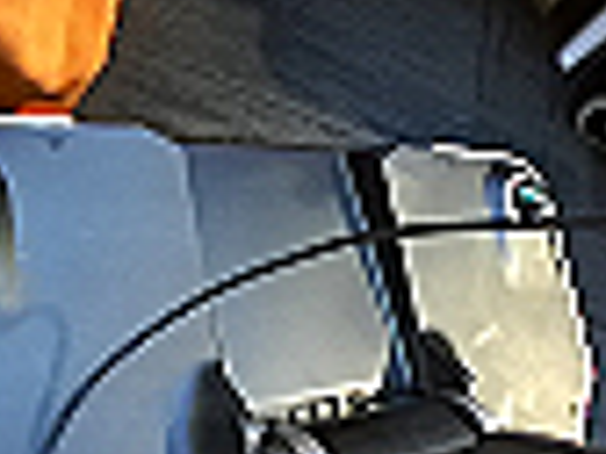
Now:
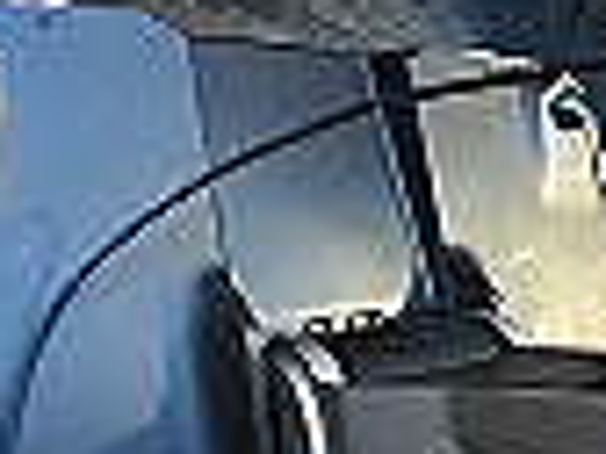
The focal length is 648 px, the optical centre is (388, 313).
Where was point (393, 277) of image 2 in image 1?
[373, 361]
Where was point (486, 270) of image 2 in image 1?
[457, 350]
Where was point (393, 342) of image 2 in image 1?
[376, 430]
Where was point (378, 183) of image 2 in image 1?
[357, 273]
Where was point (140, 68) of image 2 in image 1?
[142, 180]
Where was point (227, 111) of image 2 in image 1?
[218, 211]
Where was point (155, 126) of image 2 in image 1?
[155, 233]
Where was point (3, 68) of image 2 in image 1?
[17, 187]
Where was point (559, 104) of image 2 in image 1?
[521, 190]
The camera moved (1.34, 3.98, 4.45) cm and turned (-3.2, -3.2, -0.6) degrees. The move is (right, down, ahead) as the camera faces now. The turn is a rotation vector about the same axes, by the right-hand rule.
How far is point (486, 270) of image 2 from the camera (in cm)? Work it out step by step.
In image 1: (457, 350)
Lens distortion: small
With the camera's turn undone = (457, 350) rotated by (3.2, 3.2, 0.6) degrees = (494, 315)
Shift in y = 315 - 270 = 45 px
Pixels from centre = 315 - 313 = 2 px
Depth = (focal length · move down - pixels from centre · move ahead) / shift = (648 · 3.98 - 2 · 4.45) / 45 = (2579.04 - 8.9) / 45 = 2570.14 / 45 = 57.1 cm
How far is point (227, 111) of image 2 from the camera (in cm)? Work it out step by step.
In image 1: (218, 211)
Lens distortion: small
With the camera's turn undone = (218, 211) rotated by (3.2, 3.2, 0.6) degrees = (256, 174)
Shift in y = 174 - 111 = 63 px
Pixels from centre = 174 - 313 = -139 px
Depth = (focal length · move down - pixels from centre · move ahead) / shift = (648 · 3.98 - (-139) · 4.45) / 63 = (2579.04 - (-618.55)) / 63 = 3197.59 / 63 = 50.8 cm
